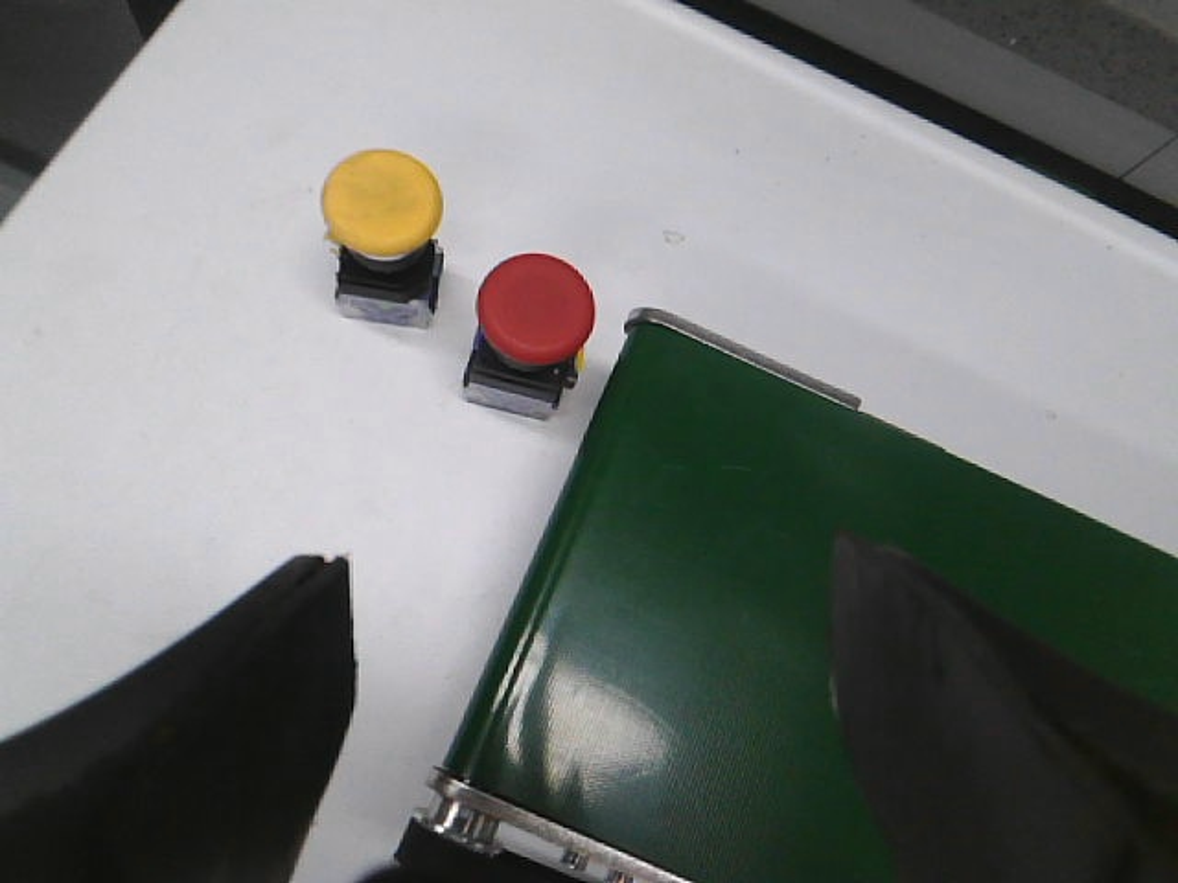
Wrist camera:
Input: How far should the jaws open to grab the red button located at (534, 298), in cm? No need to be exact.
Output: 4
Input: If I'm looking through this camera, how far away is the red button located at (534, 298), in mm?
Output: 287
